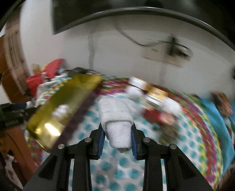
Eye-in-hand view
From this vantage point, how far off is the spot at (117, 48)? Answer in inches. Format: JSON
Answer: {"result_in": 16}
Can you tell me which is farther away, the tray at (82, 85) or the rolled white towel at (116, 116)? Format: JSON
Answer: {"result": "tray"}
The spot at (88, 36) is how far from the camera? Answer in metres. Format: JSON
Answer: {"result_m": 0.42}
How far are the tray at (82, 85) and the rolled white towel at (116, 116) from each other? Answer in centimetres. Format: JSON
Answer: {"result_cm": 41}
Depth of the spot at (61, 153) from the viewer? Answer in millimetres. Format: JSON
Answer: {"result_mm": 58}
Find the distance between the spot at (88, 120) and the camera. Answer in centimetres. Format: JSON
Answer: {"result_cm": 29}
